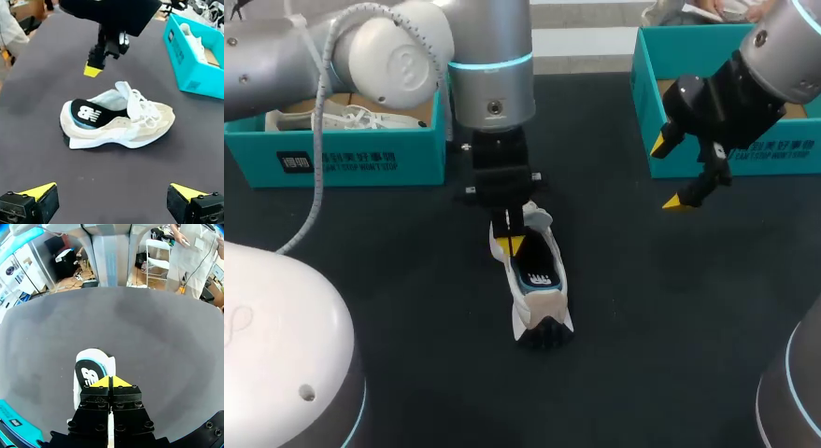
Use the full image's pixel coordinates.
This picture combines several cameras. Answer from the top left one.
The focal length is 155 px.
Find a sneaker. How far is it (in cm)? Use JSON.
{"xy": [118, 121], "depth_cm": 30.0}
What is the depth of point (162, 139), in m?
0.411
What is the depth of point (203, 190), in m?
0.356
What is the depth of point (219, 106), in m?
0.487
